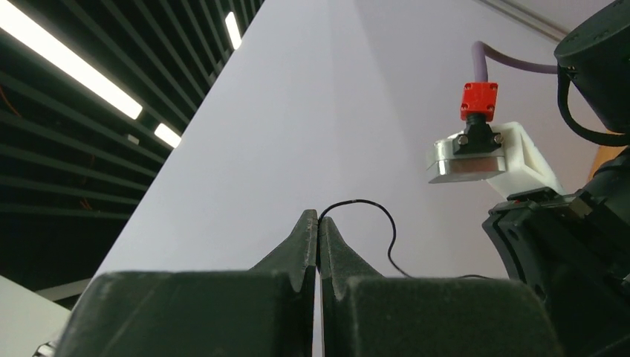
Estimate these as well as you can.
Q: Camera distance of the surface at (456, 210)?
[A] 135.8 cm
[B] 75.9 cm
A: B
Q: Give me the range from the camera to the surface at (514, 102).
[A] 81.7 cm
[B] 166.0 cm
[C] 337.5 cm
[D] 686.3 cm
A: A
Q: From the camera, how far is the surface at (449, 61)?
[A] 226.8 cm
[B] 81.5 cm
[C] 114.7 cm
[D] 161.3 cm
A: B
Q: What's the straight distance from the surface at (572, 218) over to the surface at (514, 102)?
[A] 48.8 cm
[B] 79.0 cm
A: B
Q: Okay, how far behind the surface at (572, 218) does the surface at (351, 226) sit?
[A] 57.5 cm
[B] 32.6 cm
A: A
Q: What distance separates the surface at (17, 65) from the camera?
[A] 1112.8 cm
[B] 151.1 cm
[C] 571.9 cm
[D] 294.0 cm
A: B
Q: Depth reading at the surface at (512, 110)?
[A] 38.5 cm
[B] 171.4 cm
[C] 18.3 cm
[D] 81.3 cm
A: D
